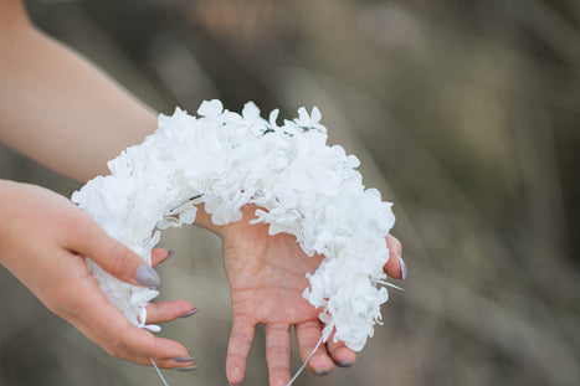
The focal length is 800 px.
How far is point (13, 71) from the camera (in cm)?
54.9
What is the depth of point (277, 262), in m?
0.505
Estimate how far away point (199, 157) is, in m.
0.460
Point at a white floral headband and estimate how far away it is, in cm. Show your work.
Pixel: (263, 183)
Opposite edges: (109, 163), (385, 245)
Span in the image = √((385 - 109)² + (245 - 163)²) = 288 px
Physical span ≈ 16.5 cm
Distance from the camera = focal length × physical span / span in the image = 800 × 16.5 / 288 = 45.8 cm
